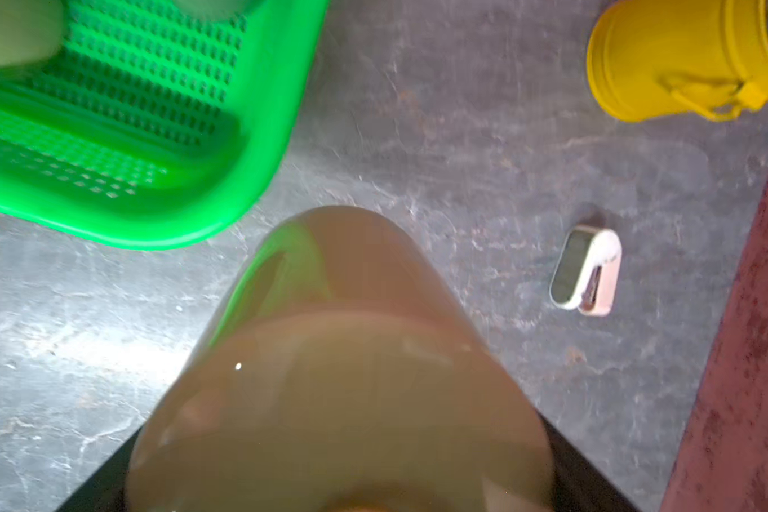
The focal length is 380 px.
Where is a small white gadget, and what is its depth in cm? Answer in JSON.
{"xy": [585, 271], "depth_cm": 29.6}
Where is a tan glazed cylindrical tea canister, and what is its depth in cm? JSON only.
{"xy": [332, 381], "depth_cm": 6.1}
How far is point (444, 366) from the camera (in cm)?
6.3
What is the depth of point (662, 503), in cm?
37.1
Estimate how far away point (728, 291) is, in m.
0.353
